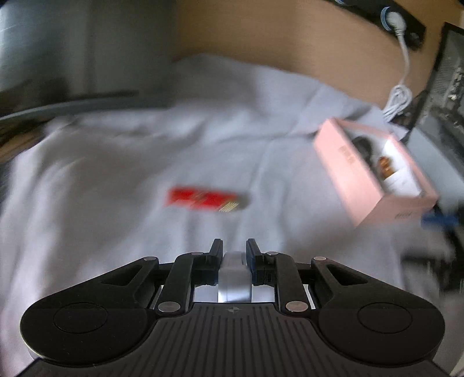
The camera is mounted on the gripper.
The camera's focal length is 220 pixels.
If the amber figurine and the red flat packet at column 202, row 199 were packed into a tray keeping their left-to-right order from the photo, which end would the red flat packet at column 202, row 199 go in, right or left?
left
Sweeping your eyes across the image from right to left, which do you reach first, the amber figurine or the red flat packet at column 202, row 199?
the amber figurine
Suppose a camera move to centre the pink open box at column 360, row 171 is too small. Which side of centre will the pink open box at column 360, row 171 still be on, left or right?
right
